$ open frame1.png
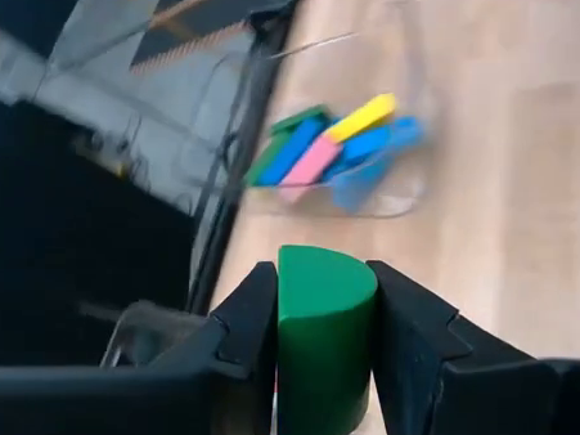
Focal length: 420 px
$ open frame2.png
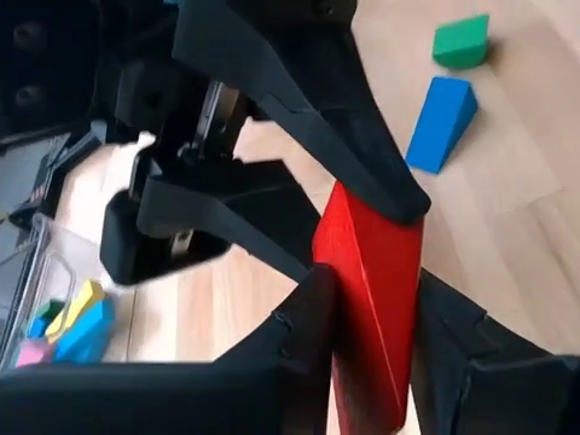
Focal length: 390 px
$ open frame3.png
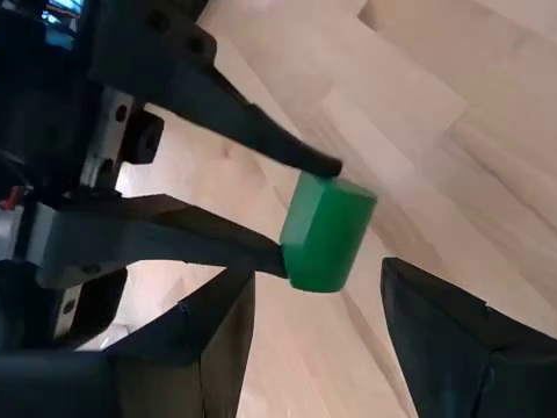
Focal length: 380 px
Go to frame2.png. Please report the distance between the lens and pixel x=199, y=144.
0.154 meters
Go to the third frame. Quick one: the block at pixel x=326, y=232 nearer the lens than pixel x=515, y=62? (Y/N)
Y
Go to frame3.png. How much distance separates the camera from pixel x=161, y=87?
0.112 meters
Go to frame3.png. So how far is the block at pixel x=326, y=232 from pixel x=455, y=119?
0.151 meters
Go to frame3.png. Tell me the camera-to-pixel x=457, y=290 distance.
0.080 meters
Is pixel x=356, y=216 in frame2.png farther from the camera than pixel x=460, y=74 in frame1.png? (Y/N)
N
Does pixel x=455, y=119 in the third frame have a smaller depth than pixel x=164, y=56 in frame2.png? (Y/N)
N
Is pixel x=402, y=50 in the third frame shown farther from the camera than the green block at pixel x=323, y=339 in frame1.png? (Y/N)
Y
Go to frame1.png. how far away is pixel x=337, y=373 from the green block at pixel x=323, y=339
0.009 meters
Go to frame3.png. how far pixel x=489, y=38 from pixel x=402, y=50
0.057 meters
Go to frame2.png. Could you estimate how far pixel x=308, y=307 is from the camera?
0.078 meters
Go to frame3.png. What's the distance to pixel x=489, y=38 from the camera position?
0.215 meters
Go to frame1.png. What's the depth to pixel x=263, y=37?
0.631 meters
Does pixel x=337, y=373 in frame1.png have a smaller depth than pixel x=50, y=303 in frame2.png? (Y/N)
Y
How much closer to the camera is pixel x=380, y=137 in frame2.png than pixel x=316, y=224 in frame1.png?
0.341 meters
